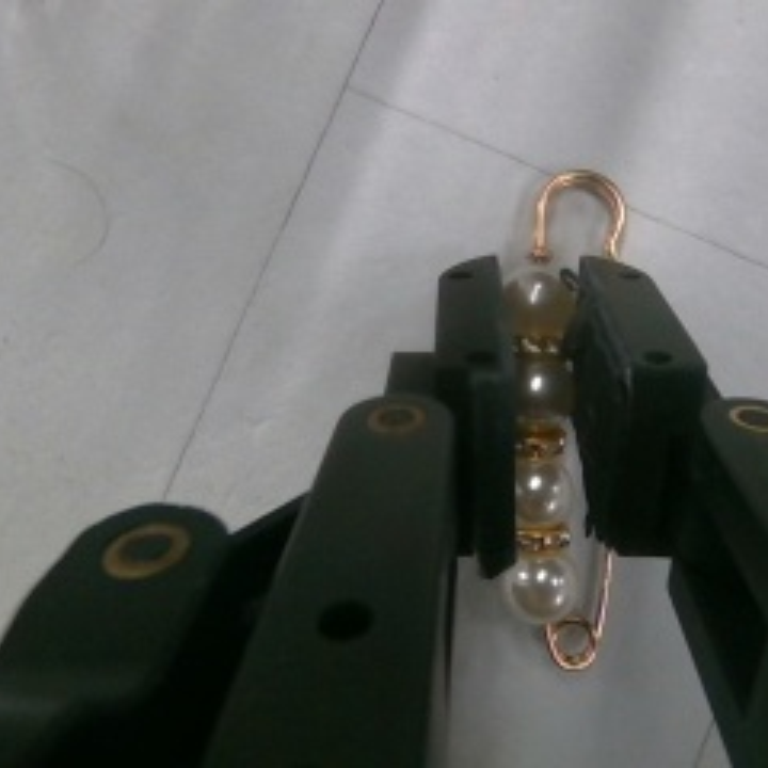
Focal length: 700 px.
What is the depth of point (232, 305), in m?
0.109
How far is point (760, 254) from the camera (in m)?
0.111
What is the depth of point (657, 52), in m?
0.112
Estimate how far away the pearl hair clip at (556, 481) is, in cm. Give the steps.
Actual size ≈ 7.6 cm
Edge pixels: (550, 650), (568, 170)
Size in pixels = √((568 − 550)² + (650 − 170)²) = 480 px
Distance = focal length × actual size ÷ size in pixels = 700 × 7.6 ÷ 480 = 11.1 cm
